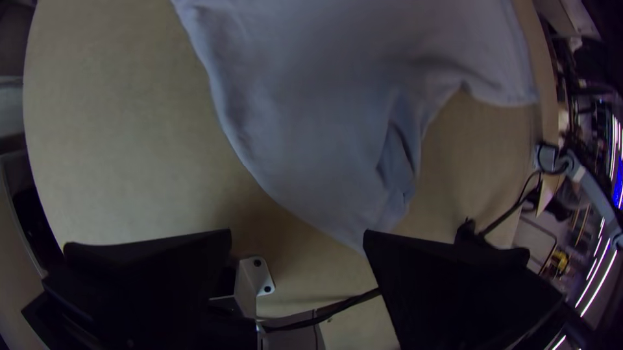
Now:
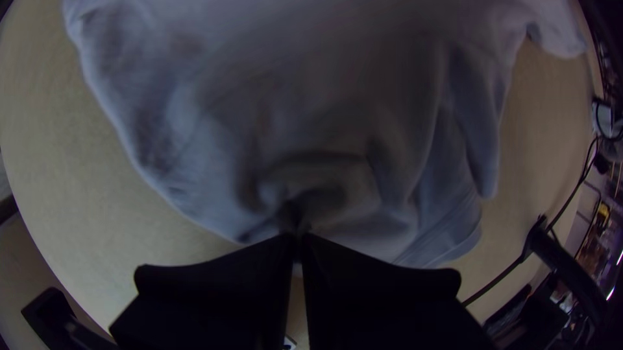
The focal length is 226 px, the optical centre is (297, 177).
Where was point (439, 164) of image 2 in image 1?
[385, 157]
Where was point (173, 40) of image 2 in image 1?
[259, 54]
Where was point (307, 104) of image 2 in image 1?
[322, 110]
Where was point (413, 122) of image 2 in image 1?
[373, 130]
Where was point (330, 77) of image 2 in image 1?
[336, 99]
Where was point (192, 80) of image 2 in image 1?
[266, 80]
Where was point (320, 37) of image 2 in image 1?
[335, 78]
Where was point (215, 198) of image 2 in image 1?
[261, 149]
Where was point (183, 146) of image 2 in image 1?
[251, 115]
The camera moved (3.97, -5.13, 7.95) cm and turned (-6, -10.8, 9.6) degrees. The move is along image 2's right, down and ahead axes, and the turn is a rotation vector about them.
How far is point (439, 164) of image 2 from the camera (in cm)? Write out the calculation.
In image 1: (385, 157)
Lens distortion: too large to triangulate
Depth ≈ 10.5 cm
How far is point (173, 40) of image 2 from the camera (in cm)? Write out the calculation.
In image 1: (259, 54)
Lens distortion: too large to triangulate
Depth ≈ 8.0 cm
